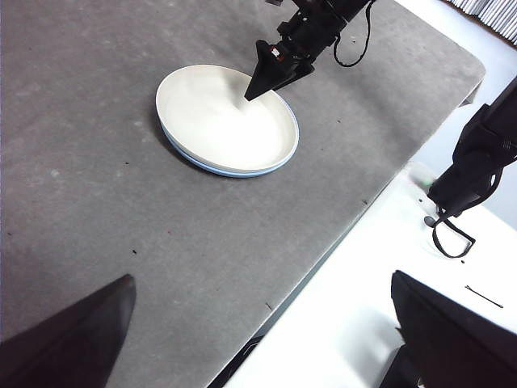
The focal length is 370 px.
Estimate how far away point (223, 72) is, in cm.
57.0
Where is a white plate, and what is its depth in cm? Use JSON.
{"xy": [232, 133], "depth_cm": 52.6}
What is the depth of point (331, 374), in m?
0.383
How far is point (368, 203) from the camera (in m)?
0.535
